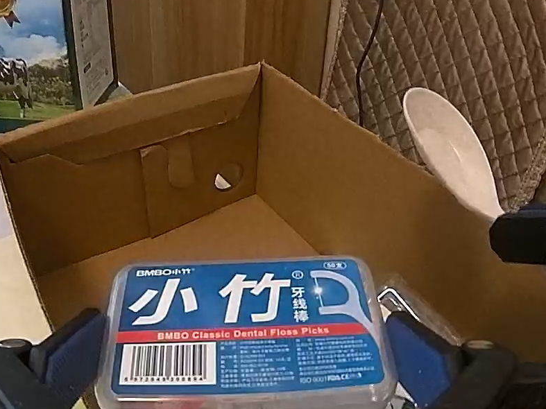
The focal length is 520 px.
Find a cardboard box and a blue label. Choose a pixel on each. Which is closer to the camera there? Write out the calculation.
Cardboard box: at (236, 166), depth ≈ 43.6 cm
Blue label: at (248, 325), depth ≈ 14.2 cm
Compare the depths: 14.2 < 43.6
Closer: blue label
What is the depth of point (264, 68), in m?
0.391
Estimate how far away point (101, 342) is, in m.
0.136
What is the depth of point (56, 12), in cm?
44.9
